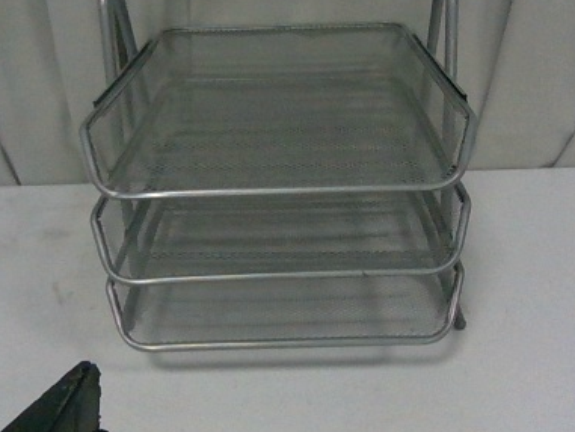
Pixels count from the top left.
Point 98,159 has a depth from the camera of 433 millimetres.
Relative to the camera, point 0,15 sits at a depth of 613 millimetres.
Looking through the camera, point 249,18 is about 635 millimetres away.
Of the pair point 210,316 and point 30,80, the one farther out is point 30,80.
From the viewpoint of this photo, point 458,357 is 475 millimetres away.
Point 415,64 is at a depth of 583 millimetres.
